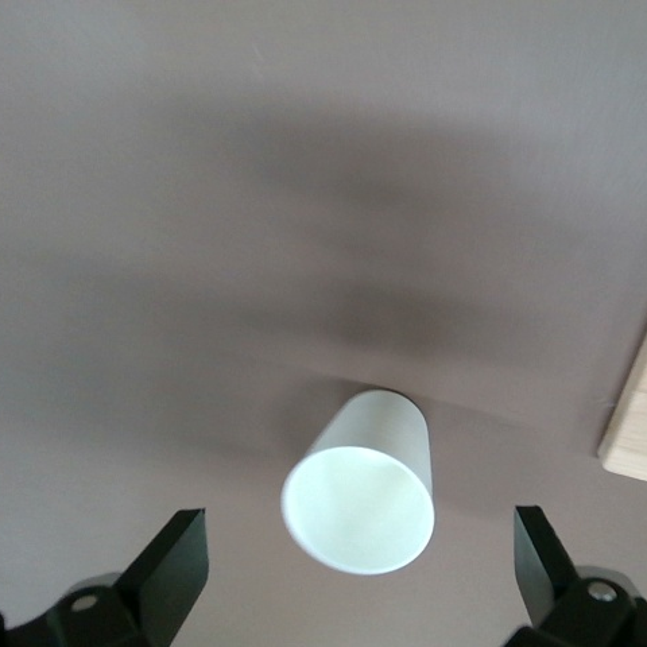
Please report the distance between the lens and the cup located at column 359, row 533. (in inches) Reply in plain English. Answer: The cup located at column 359, row 533 lies at roughly 11.0 in from the camera.
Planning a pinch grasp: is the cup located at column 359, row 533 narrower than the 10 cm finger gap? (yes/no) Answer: Yes.
